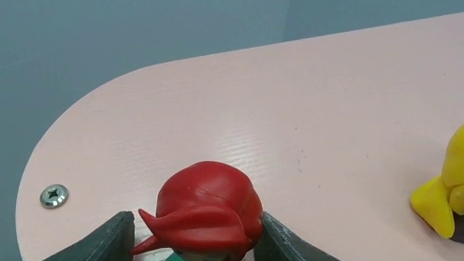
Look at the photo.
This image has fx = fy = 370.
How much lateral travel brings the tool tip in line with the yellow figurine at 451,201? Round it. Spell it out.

right: four inches

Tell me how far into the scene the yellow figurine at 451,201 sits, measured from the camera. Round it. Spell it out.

five inches

